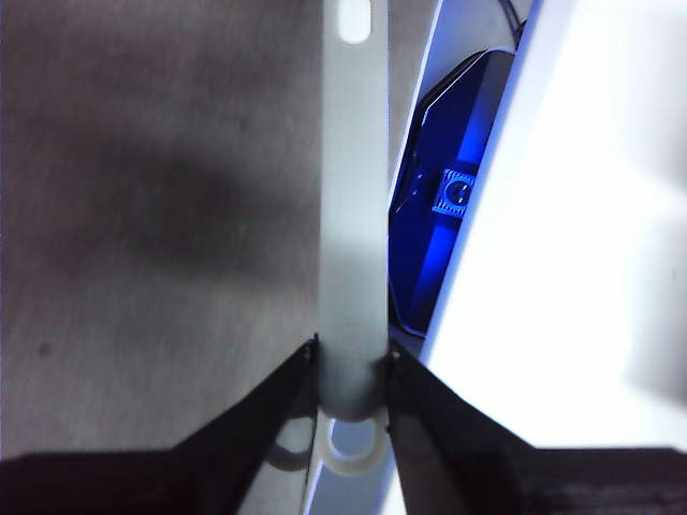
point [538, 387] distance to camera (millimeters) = 252
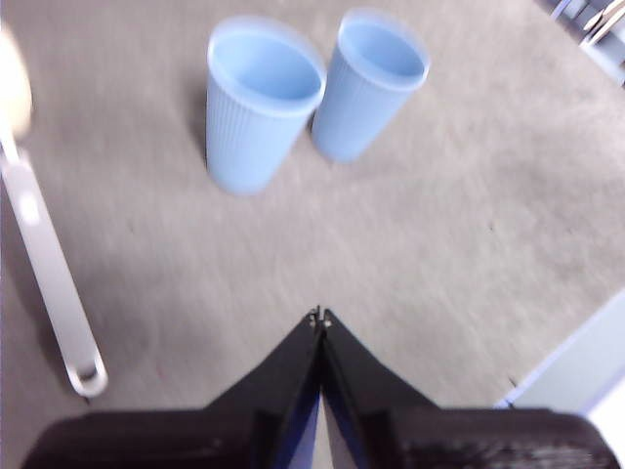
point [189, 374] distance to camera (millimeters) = 284
